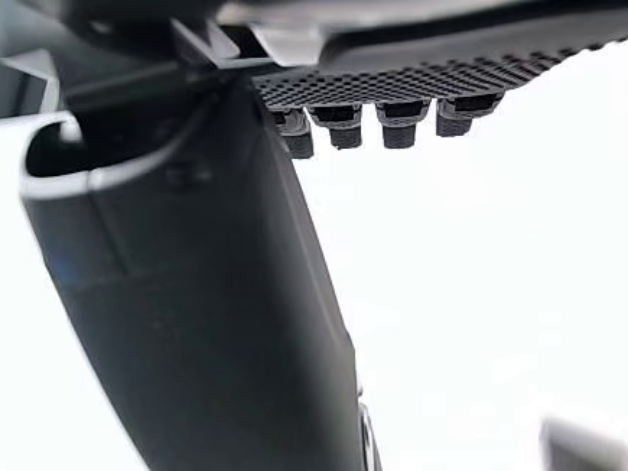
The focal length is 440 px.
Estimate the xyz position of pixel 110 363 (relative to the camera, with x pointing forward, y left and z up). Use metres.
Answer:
(0.057, 0.025, -0.016)

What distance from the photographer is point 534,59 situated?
2.58 inches

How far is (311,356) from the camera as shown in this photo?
2.51 inches

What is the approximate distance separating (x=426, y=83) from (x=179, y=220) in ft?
0.180

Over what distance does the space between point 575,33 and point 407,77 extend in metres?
0.030

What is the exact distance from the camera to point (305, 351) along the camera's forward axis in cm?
6.3

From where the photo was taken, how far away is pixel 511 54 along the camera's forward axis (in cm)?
6.2

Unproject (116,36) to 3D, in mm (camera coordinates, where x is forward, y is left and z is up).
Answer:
(49, 21, 21)

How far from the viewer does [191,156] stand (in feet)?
0.164

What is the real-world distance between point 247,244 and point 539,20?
1.77 inches

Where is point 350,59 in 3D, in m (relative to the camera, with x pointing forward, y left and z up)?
(0.060, -0.005, 0.024)

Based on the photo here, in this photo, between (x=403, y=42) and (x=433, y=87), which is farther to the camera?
(x=433, y=87)

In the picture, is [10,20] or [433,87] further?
[433,87]

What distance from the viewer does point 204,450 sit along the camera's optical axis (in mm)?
63

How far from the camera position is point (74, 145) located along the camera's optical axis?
0.054 m

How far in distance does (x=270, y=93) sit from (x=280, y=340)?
46mm

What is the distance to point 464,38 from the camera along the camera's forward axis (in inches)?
2.15

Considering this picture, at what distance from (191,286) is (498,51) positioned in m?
0.053

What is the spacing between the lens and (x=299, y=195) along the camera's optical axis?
0.067m
